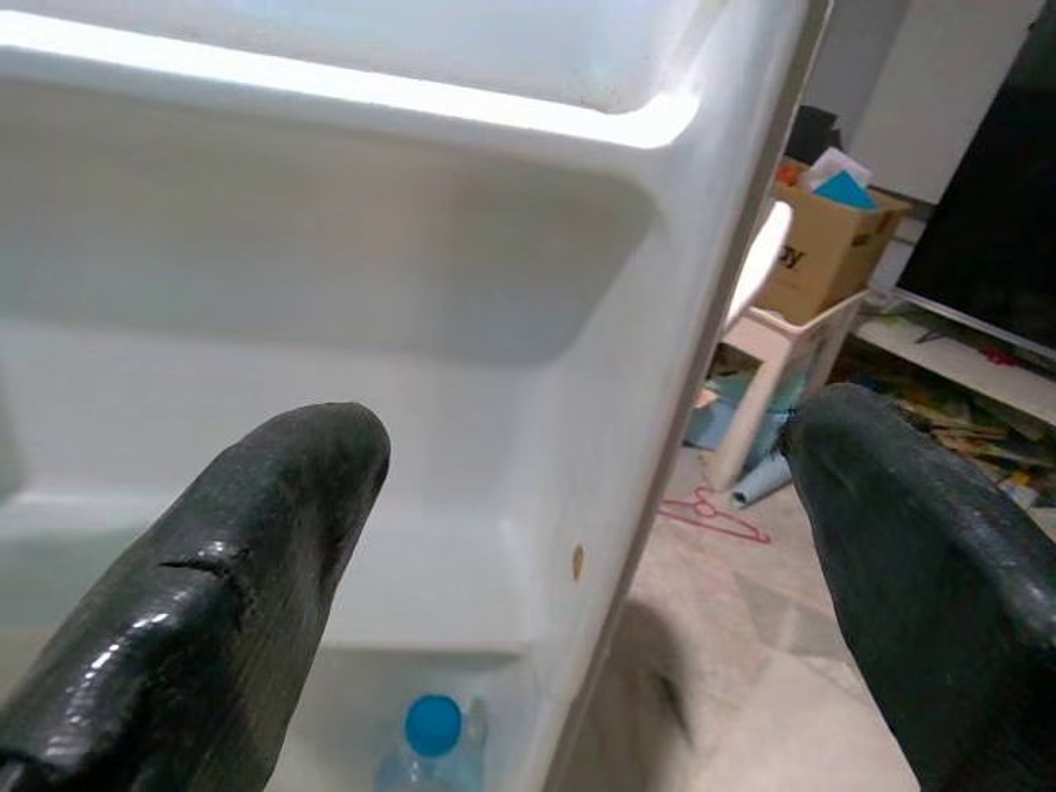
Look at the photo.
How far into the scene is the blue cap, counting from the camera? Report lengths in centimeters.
35.0
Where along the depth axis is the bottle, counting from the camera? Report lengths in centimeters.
35.7
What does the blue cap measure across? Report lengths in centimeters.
3.0
